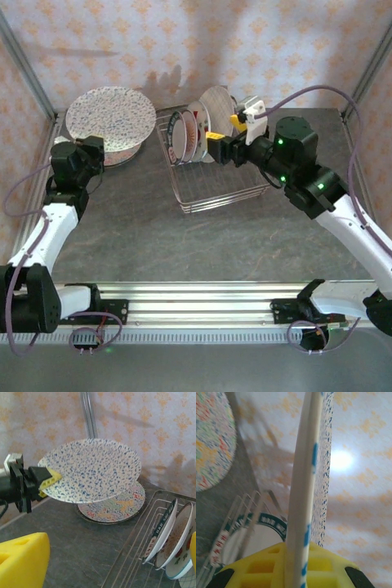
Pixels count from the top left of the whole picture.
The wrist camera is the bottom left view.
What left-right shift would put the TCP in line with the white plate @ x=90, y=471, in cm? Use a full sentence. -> The lateral offset of the white plate @ x=90, y=471 from the gripper fingertips is 6.8 centimetres left.
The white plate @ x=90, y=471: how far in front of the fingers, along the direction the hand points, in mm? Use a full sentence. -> Measured along the approach axis, the fingertips are short of the white plate @ x=90, y=471 by 338 millimetres.
